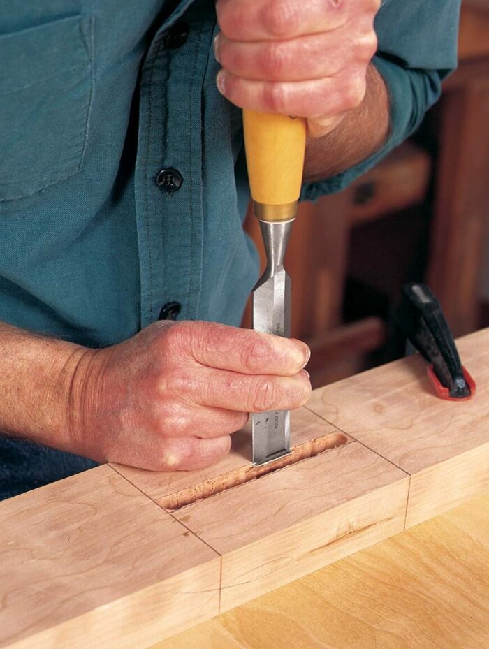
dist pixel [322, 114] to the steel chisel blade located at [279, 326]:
111mm
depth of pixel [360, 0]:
670mm
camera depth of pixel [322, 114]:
671mm
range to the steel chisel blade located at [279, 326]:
713mm
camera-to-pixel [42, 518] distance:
675mm
